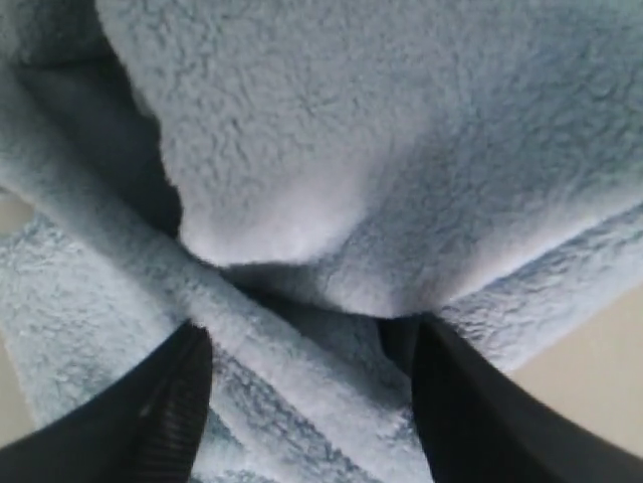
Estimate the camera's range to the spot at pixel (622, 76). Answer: 0.09 m.
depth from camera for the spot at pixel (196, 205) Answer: 0.10 m.
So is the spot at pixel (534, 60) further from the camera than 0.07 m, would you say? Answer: Yes.
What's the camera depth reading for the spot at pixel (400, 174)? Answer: 0.10 m.
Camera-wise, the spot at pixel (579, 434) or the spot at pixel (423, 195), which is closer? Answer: The spot at pixel (579, 434).
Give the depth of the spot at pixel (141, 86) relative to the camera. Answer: 0.09 m.
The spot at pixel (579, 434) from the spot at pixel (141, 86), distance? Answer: 0.09 m.
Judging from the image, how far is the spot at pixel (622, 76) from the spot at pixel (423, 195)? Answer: 0.04 m.
